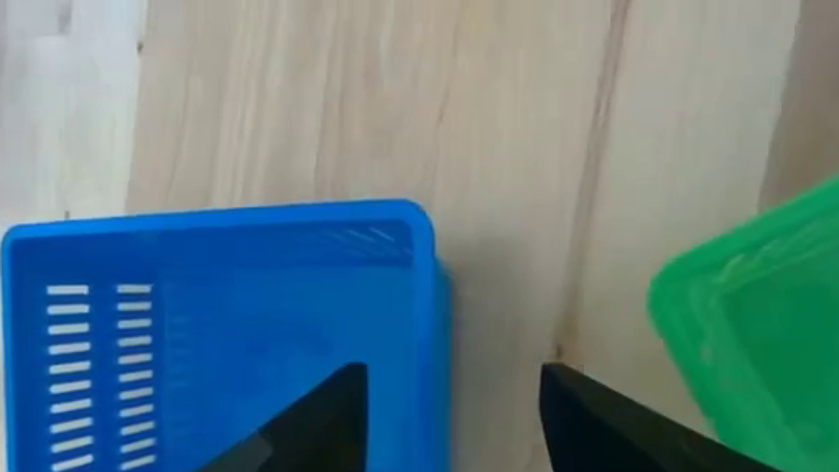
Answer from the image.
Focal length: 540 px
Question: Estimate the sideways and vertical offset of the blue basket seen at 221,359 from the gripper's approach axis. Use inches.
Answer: 3.3 inches left, 1.6 inches down

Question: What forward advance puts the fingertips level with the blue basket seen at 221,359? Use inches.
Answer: 3.8 inches

